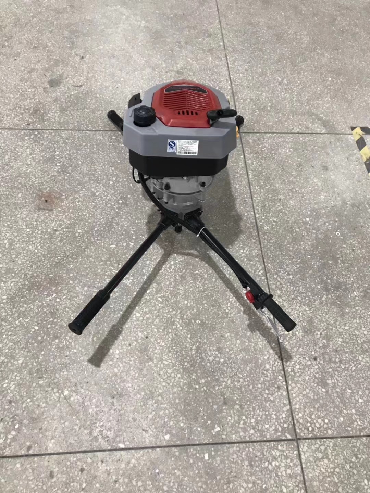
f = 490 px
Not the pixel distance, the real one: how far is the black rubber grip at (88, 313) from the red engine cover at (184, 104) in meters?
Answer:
0.6 m
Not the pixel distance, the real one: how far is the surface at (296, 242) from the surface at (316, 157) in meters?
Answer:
0.4 m
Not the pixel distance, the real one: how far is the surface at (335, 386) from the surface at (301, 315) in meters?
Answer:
0.2 m
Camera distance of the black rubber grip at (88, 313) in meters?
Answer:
1.2 m
